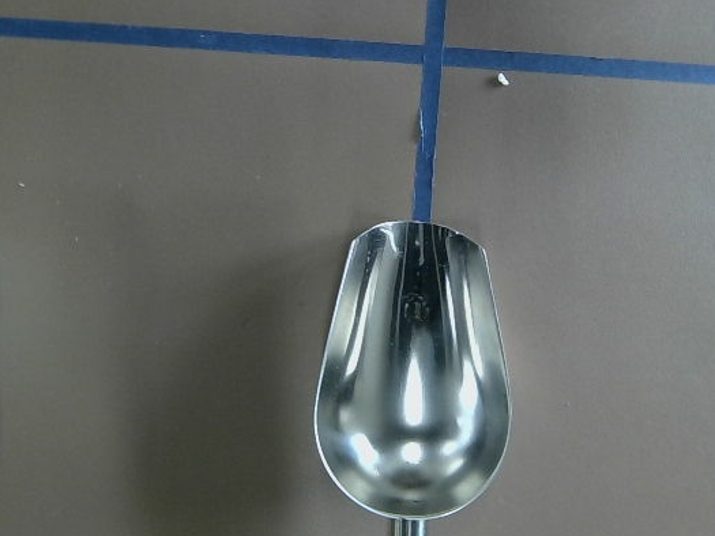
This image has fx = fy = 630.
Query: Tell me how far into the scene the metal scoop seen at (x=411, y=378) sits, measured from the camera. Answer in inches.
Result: about 12.7 in
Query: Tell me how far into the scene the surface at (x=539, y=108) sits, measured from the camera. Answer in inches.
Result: about 13.3 in
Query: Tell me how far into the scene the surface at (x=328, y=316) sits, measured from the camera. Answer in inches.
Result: about 13.7 in
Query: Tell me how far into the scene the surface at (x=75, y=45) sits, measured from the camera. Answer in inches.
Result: about 13.4 in
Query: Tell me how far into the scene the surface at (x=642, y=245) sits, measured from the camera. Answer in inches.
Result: about 13.5 in
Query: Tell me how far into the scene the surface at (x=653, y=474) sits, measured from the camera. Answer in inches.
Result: about 13.8 in
